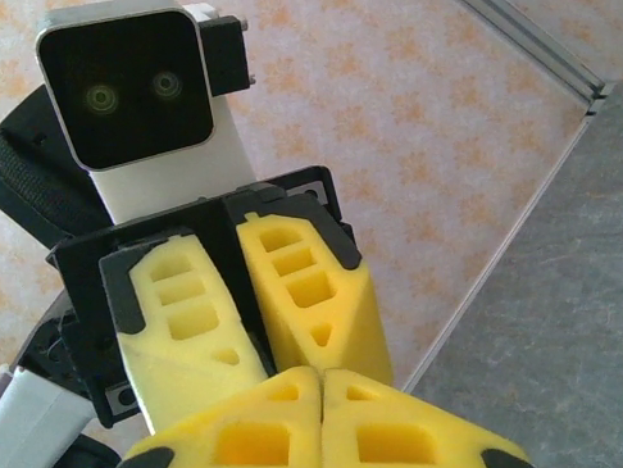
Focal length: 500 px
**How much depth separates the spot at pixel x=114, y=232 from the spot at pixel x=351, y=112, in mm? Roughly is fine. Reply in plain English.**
Compared with the spot at pixel x=114, y=232, the spot at pixel x=351, y=112 is farther from the lens by 590 mm.

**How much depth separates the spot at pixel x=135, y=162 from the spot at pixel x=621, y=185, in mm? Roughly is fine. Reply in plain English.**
Compared with the spot at pixel x=135, y=162, the spot at pixel x=621, y=185 is farther from the lens by 423 mm.

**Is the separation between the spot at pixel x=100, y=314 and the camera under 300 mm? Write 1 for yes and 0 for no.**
1

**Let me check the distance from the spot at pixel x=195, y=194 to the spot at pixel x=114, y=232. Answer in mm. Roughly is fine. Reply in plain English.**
The straight-line distance between the spot at pixel x=195, y=194 and the spot at pixel x=114, y=232 is 29 mm.

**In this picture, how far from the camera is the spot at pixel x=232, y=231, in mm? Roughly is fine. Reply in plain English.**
Seen from the camera, the spot at pixel x=232, y=231 lies at a depth of 152 mm.

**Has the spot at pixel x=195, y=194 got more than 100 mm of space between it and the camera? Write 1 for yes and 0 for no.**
1

